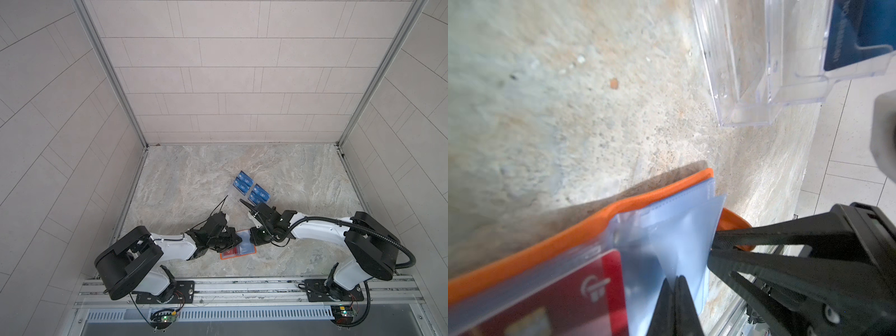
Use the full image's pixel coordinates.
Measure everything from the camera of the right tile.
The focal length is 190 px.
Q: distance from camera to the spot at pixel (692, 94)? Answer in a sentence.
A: From where the picture was taken, the spot at pixel (692, 94) is about 10.3 centimetres away.
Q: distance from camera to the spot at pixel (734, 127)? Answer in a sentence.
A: From where the picture was taken, the spot at pixel (734, 127) is about 14.9 centimetres away.
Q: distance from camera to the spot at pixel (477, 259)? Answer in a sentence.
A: From where the picture was taken, the spot at pixel (477, 259) is about 4.9 centimetres away.
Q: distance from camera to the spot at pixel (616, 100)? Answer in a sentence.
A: From where the picture was taken, the spot at pixel (616, 100) is about 7.1 centimetres away.
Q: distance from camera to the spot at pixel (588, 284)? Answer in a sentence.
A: From where the picture was taken, the spot at pixel (588, 284) is about 6.2 centimetres away.
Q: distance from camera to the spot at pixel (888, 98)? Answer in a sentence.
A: From where the picture was taken, the spot at pixel (888, 98) is about 7.2 centimetres away.
